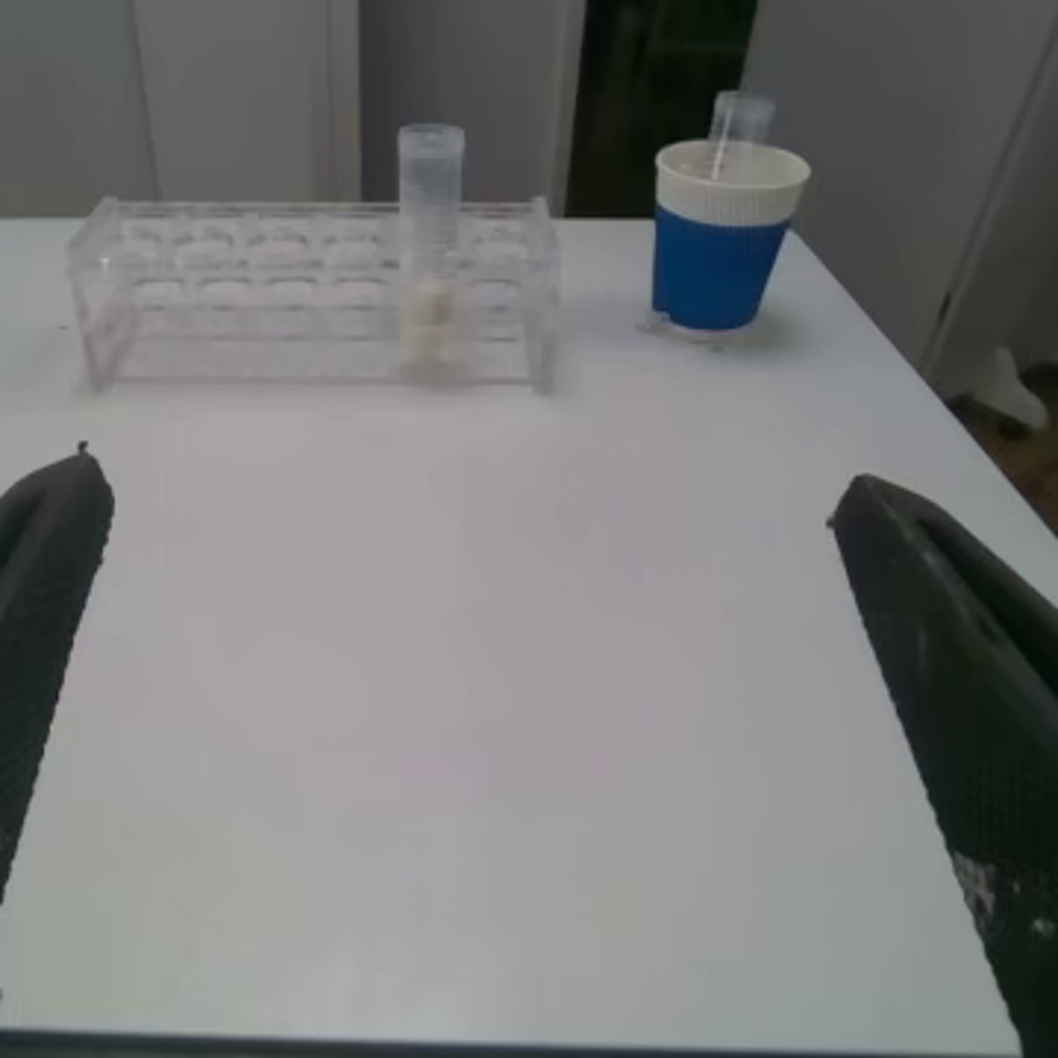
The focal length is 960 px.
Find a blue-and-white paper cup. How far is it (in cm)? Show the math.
Pixel: (724, 216)
Edge pixels: (728, 331), (733, 152)
Span in the image = √((733 - 728)² + (331 - 152)²) = 179 px
Physical span ≈ 9.4 cm
Distance from the camera = focal length × physical span / span in the image = 960 × 9.4 / 179 = 50.4 cm
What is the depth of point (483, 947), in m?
0.258
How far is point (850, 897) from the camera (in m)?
0.268
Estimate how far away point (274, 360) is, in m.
0.493
